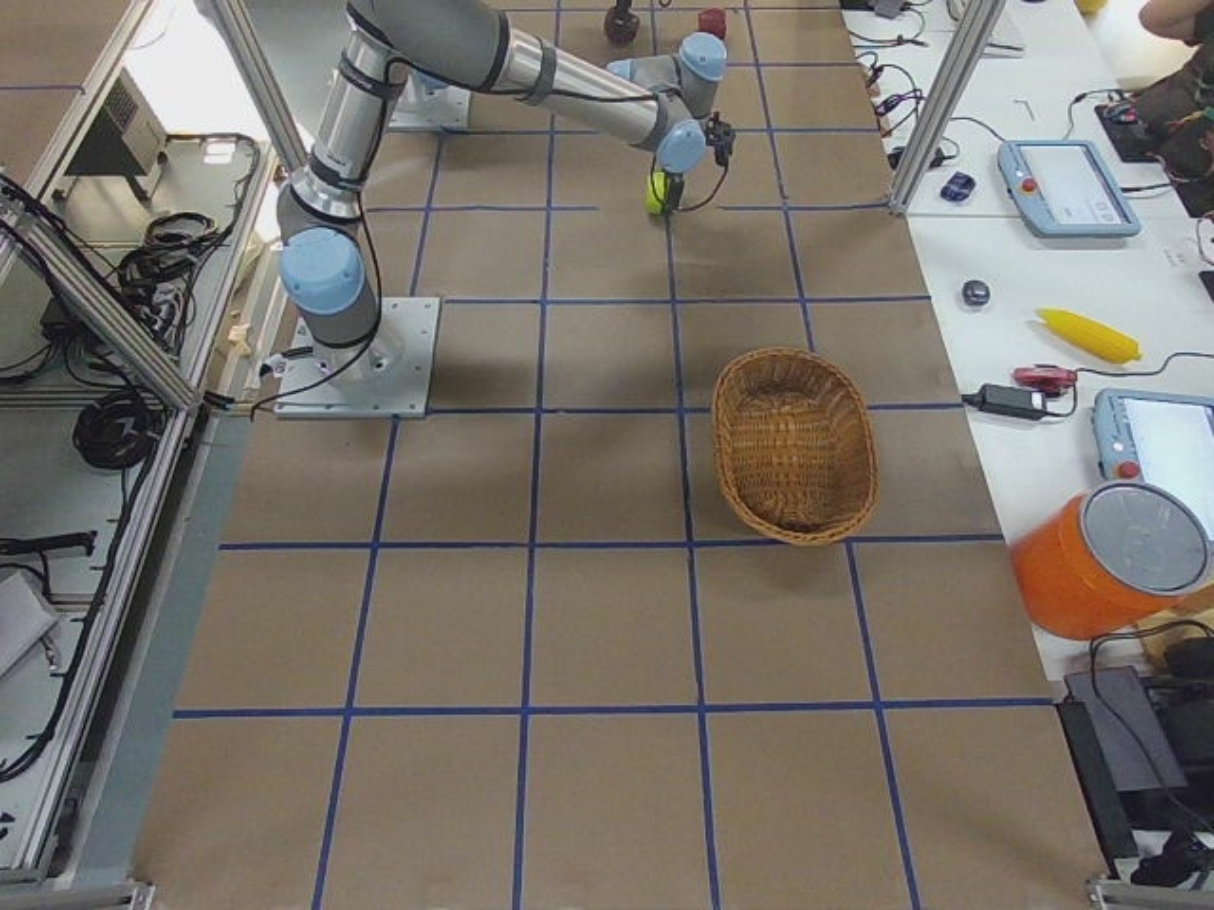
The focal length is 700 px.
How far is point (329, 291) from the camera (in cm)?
102.4
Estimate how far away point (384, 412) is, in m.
1.18
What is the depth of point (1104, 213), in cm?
146.4
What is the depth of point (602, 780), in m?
0.91
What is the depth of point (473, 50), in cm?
81.9
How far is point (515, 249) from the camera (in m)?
1.37
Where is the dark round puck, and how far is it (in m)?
(974, 292), 1.385 m
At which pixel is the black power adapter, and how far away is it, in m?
(1004, 399), 1.258 m
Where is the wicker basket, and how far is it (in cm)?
(795, 435), 113.3 cm
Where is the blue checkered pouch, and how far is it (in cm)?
(958, 186), 152.5 cm
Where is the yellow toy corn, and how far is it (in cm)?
(1104, 344), 129.7 cm
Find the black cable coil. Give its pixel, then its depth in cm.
(118, 431), 195.0 cm
